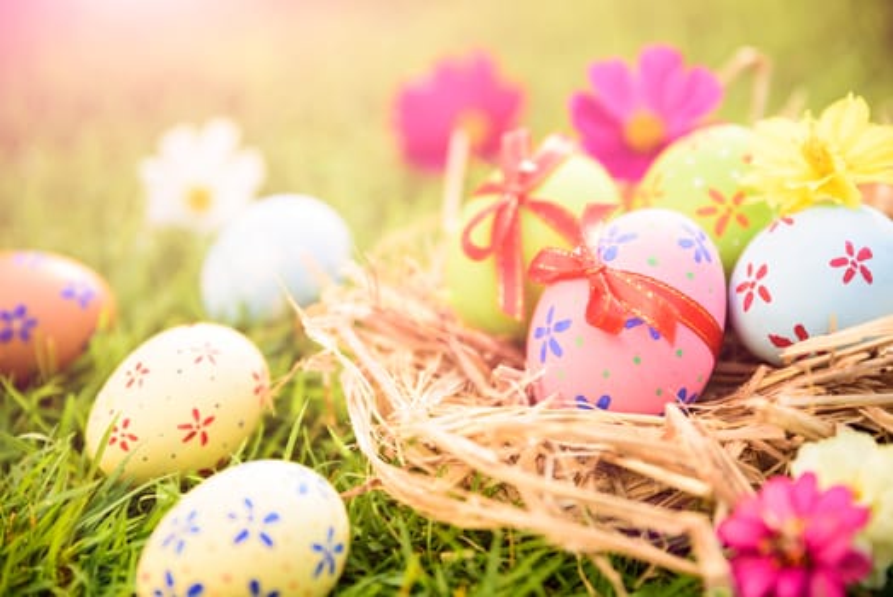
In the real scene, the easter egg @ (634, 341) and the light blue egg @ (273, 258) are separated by 5 in, point to point.
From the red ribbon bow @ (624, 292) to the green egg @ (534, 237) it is 2 in.
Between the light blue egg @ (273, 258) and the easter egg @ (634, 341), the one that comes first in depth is the easter egg.
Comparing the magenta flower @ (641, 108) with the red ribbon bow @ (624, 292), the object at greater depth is the magenta flower.
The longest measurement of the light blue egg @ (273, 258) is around 2 in.
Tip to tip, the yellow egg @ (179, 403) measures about 2 in.
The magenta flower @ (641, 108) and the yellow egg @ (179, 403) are 7 in apart.
